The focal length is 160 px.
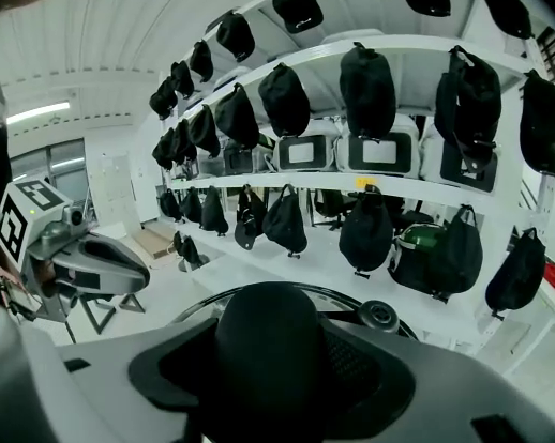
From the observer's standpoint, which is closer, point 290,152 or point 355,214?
point 355,214

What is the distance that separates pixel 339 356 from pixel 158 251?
8.933ft

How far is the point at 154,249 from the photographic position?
212.9 centimetres

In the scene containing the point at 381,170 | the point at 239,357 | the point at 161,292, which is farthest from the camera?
the point at 161,292

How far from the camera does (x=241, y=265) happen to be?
1.514 m

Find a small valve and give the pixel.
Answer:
(381, 315)

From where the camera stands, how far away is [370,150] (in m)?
0.550

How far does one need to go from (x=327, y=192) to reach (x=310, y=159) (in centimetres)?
114.3

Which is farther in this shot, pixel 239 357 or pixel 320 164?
pixel 320 164

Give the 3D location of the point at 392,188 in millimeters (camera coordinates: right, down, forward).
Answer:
(308, -93, 388)

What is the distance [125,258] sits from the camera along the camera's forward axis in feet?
0.436

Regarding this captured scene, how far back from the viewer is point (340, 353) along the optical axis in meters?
0.069

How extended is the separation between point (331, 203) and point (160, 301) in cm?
212.0

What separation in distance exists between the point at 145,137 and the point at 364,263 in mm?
4351

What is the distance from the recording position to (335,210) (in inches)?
73.78

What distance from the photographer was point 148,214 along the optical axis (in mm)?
3239

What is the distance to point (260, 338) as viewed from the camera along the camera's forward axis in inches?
3.01

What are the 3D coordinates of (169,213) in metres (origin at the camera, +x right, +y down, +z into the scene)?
(-0.853, -0.081, 1.136)
